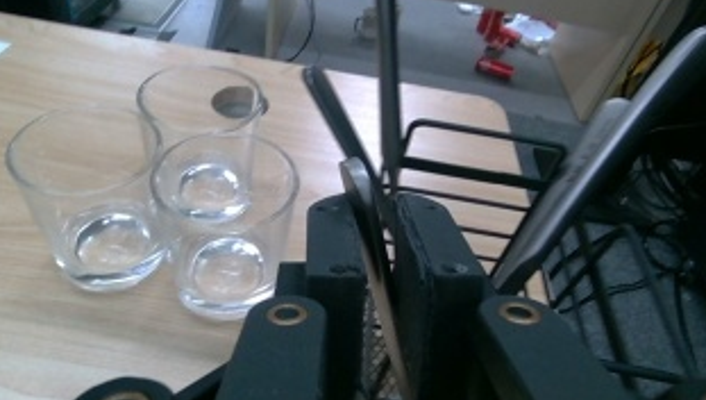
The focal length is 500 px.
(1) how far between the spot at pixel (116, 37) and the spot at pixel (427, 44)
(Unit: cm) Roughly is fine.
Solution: 177
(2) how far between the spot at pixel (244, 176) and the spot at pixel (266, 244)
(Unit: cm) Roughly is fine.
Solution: 6
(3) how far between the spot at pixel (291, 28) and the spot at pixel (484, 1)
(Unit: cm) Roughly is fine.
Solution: 77
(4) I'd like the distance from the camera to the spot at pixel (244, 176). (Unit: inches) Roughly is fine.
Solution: 11
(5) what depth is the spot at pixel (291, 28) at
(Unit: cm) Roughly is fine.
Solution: 198
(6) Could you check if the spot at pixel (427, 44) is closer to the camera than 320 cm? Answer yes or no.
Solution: yes
